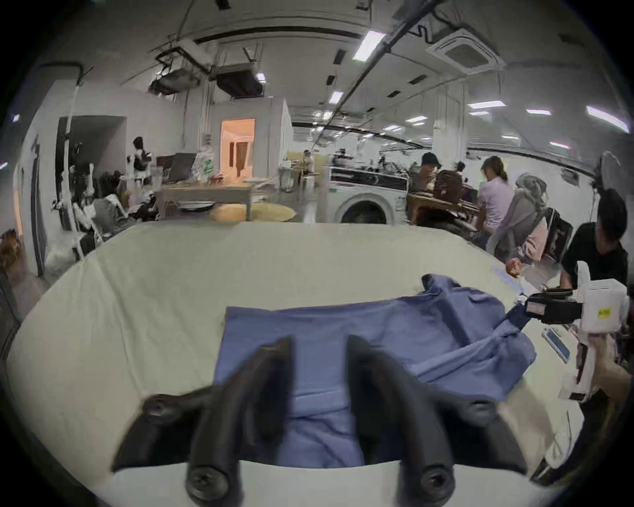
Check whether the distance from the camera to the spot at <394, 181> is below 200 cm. yes
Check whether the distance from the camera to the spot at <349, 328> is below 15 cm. no
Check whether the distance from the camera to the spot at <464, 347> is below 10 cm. no
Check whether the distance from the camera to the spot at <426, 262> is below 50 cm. no
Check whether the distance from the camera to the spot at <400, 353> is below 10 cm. no
